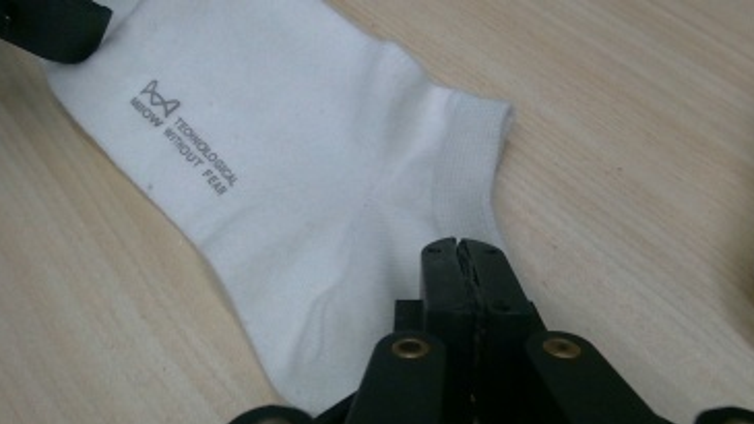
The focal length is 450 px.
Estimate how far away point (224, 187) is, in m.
0.128
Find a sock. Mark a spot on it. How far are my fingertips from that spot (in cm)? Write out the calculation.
Where the fingertips would meet: at (454, 274), depth ≈ 11.2 cm
Sock: at (315, 160), depth ≈ 12.9 cm
Ahead = object depth - fingertip depth = 12.9 - 11.2 = 1.7 cm
Right of the fingertips ≈ -3.9 cm
Down from the fingertips ≈ -3.2 cm
Total distance = √(ahead² + right² + down²) = √(1.7² + (-3.9)² + (-3.2)²) = 5.3 cm
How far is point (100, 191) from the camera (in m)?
0.131
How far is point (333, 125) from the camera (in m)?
0.132
